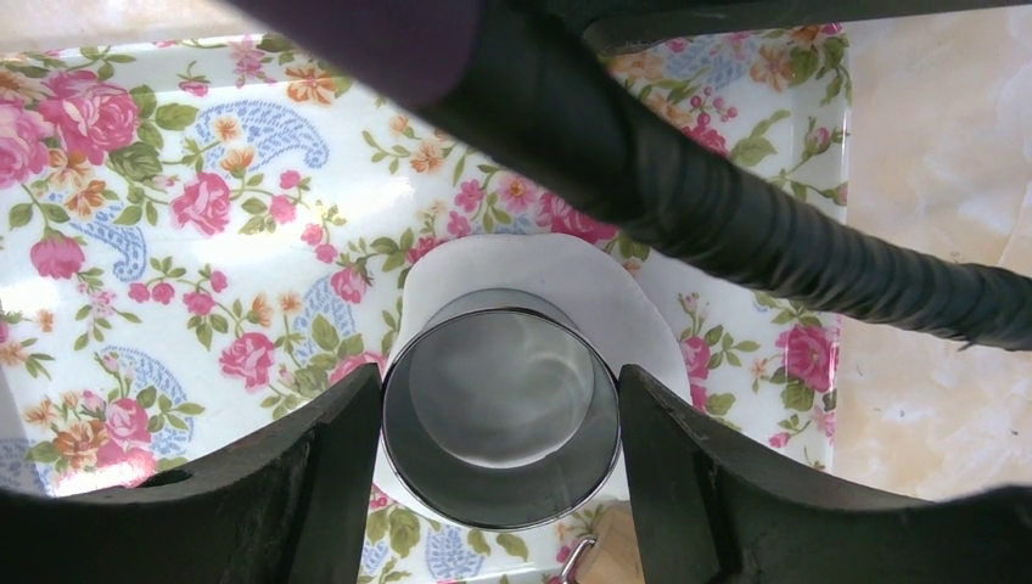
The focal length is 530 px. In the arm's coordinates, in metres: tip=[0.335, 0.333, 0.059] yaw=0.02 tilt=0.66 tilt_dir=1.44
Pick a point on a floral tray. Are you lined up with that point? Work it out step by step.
Floral tray: at (230, 197)
Going straight down, the gripper lands at: (492, 335)
Error right in the image ≈ -0.083 m
Error up in the image ≈ 0.046 m
Image right, in the arm's axes = (cos(yaw), sin(yaw)) = (cos(0.02), sin(0.02)) = (1.000, 0.020)
Image up, in the arm's axes = (-sin(yaw), cos(yaw)) = (-0.020, 1.000)
Move = error right * image right + error up * image up = -0.083 * (1.000, 0.020) + 0.046 * (-0.020, 1.000) = (-0.084, 0.044) m
Target = tip + move = (0.335, 0.333) + (-0.084, 0.044) = (0.251, 0.377) m
Distance to move = sqrt((-0.084)^2 + 0.044^2) = 0.095 m
Lined up (within 0.02 m)? 0.095 >= 0.02, so no
